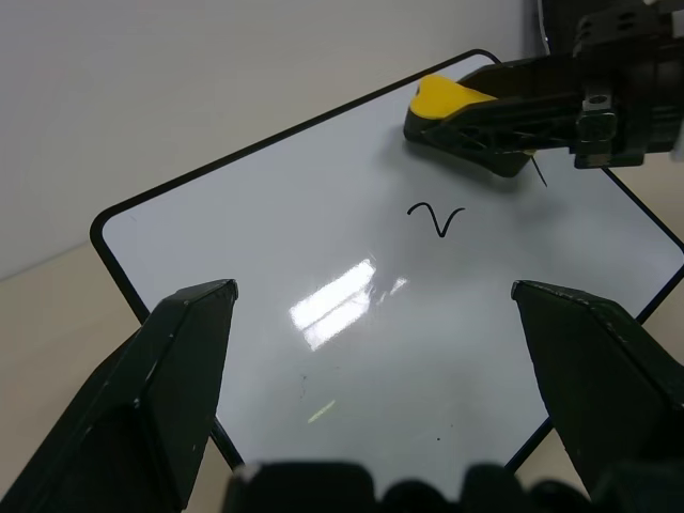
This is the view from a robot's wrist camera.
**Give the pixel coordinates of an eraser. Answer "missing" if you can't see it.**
[444, 98]

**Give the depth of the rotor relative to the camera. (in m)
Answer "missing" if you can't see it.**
missing

